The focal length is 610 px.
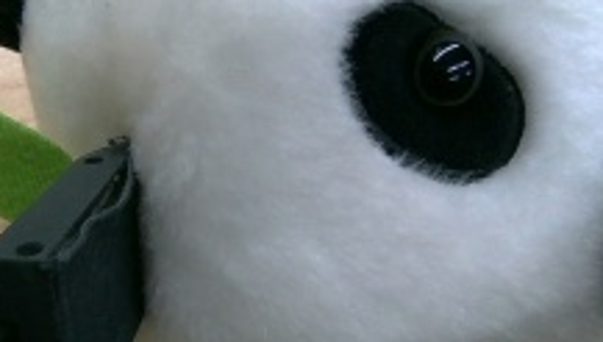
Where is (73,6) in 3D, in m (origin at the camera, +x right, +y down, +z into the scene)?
(-0.038, -0.027, 0.101)

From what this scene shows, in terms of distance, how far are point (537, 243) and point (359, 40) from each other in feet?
0.12

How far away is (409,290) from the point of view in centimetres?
8.5

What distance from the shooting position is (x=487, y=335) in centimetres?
8.3

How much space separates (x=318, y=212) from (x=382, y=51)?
2.4 cm

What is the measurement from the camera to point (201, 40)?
0.301ft

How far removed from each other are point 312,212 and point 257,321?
0.057 ft

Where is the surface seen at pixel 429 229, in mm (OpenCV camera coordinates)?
(18, 8, 85)

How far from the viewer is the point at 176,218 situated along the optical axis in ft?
0.28

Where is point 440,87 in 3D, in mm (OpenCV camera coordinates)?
(18, -11, 78)

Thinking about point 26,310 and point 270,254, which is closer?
point 26,310

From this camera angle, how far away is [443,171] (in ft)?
0.26

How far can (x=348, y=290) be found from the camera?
0.09 m

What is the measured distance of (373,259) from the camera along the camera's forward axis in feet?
0.28

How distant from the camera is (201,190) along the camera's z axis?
82 mm

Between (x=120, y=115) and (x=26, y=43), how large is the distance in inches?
1.25

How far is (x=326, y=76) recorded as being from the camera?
3.24 inches

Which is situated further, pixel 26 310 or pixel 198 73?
pixel 198 73

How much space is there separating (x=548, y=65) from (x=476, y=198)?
0.064 feet

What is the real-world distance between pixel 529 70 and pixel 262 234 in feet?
0.14
